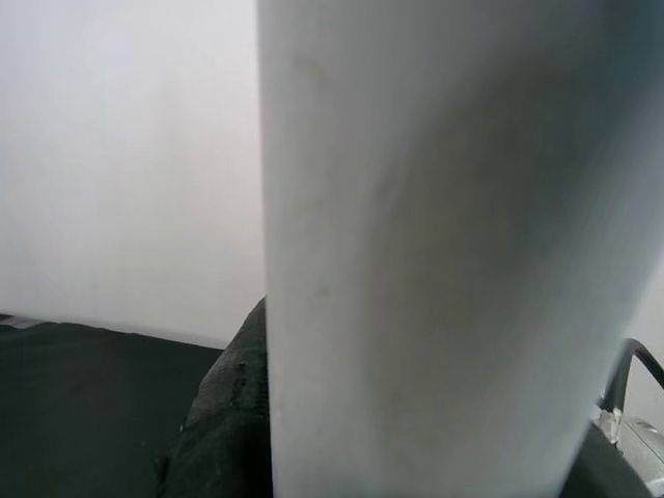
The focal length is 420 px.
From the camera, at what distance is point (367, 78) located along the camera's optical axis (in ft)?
0.276

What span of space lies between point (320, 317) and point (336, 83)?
5.8 cm

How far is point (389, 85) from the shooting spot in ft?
0.258

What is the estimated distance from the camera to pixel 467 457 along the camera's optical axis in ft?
0.199

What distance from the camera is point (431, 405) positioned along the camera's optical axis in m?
0.061

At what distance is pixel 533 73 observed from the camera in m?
0.067

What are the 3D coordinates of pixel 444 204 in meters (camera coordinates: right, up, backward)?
(0.017, 0.007, -0.066)

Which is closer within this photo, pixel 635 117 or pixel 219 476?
pixel 219 476

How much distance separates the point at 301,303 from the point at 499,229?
1.34 inches

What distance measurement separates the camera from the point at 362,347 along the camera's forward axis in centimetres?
6.3

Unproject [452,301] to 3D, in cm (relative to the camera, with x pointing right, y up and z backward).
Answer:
(1.8, -0.8, -6.3)

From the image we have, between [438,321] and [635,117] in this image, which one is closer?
[438,321]

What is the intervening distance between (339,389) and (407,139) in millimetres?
42

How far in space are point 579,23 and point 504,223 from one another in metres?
0.034

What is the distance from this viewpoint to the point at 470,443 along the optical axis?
6.1cm

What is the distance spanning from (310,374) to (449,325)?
0.022 meters

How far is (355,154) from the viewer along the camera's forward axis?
0.288 feet

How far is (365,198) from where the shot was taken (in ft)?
0.237

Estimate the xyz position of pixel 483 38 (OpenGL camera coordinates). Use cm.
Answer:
(2.4, 3.4, -6.7)
